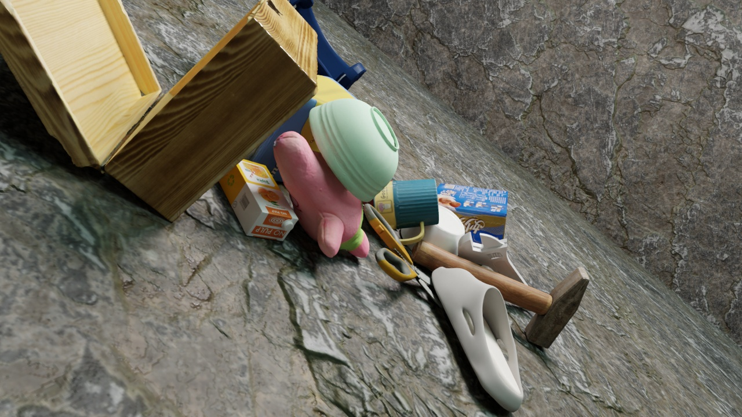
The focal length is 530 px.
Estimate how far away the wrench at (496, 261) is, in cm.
98.2
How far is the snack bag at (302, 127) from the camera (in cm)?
82.8
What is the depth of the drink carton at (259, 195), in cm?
70.2
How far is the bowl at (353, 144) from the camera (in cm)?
72.5
